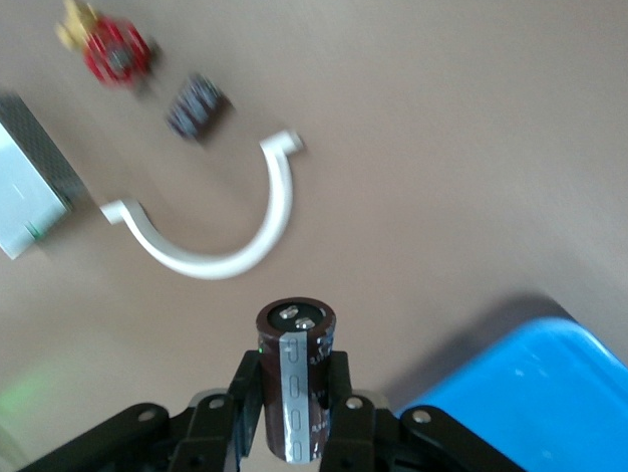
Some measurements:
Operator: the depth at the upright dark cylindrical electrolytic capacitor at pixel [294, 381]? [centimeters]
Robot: Estimated at 14.2 centimeters.
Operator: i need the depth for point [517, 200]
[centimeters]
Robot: Estimated at 30.7 centimeters.
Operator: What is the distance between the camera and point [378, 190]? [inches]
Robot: The depth is 12.9 inches.
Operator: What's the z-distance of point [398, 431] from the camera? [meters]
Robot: It's roughly 0.111 meters from the lens.
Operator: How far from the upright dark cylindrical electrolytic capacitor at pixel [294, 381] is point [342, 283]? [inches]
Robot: Best guess: 8.7 inches.
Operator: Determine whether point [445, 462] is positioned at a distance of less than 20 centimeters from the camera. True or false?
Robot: True.
